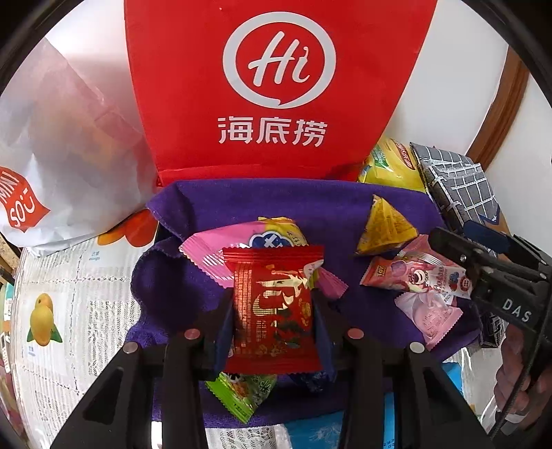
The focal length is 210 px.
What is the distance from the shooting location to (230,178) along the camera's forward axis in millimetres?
202

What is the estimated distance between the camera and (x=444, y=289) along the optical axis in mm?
138

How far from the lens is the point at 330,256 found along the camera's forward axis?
0.205m

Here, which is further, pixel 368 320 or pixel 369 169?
pixel 369 169

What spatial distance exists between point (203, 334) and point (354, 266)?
16.7cm

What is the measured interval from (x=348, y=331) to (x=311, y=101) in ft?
0.535

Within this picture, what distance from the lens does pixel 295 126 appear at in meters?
0.164

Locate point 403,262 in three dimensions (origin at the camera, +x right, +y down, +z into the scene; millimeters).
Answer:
(121, 21, 168)

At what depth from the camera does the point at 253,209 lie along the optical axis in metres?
0.216

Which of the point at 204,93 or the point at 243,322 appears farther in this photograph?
the point at 204,93

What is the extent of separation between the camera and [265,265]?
114mm

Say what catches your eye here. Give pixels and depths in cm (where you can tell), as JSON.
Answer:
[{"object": "white plastic bag", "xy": [58, 144]}, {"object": "purple towel", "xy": [166, 276], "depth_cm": 14.8}, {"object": "red packet", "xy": [274, 308], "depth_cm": 10.2}, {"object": "green packet", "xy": [241, 390], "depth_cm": 9.9}]

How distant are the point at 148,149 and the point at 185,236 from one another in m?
0.122

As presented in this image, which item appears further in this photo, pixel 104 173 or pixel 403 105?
pixel 403 105

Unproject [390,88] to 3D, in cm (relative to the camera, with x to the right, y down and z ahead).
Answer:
(10.2, -13.1, 12.7)

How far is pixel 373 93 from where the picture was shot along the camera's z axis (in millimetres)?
134

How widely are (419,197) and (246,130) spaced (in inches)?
9.26

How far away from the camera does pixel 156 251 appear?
5.79 inches
